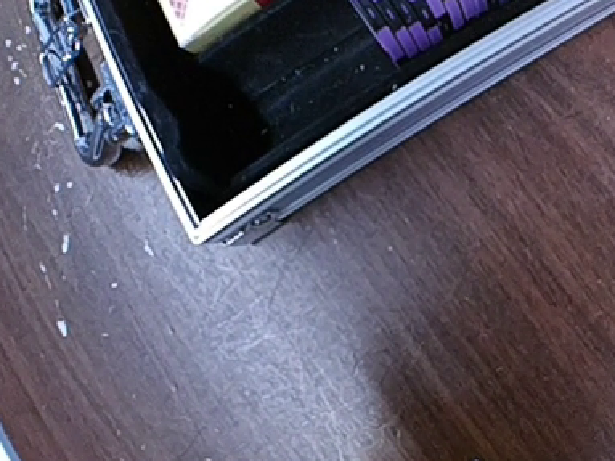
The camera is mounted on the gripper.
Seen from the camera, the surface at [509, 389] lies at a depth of 5.7 inches.
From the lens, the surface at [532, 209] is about 5.8 inches away.
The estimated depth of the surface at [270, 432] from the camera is 6.7 inches.
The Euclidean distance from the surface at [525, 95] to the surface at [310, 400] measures 4.5 inches.
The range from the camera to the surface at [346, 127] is 5.1 inches.
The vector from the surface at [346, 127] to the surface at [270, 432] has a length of 4.0 inches.
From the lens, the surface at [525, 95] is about 5.8 inches away.
